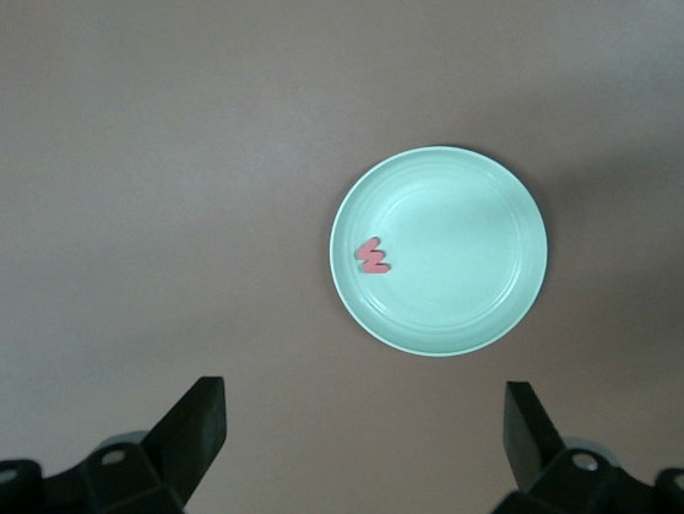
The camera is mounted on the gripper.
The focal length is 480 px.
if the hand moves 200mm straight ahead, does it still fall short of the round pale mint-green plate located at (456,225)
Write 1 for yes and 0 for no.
1
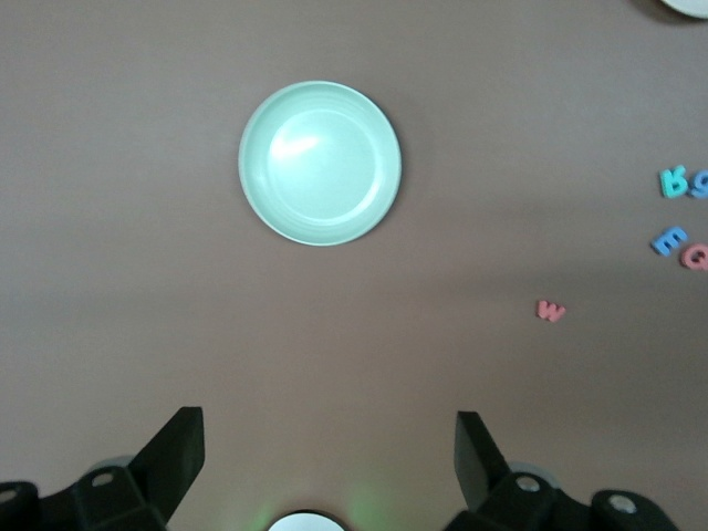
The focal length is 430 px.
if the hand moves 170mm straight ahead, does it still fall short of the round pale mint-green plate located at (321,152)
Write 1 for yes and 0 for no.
1
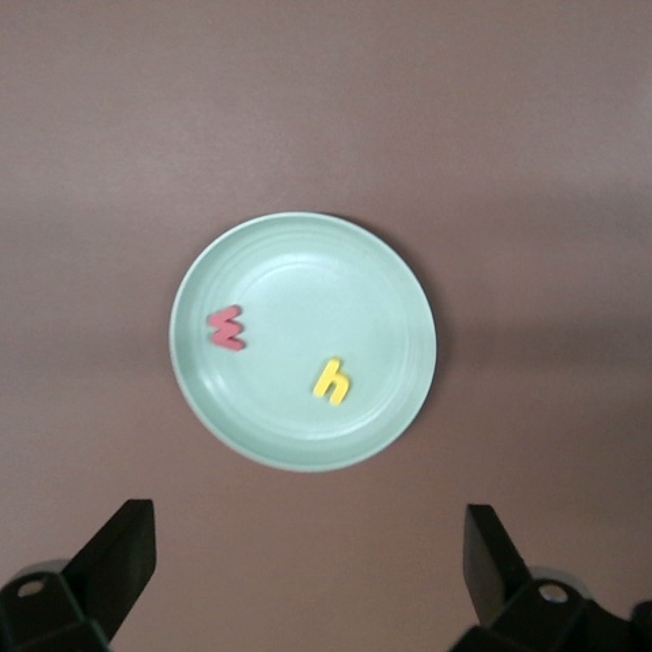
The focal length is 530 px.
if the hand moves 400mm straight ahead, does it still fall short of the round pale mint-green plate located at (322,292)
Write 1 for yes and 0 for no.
0
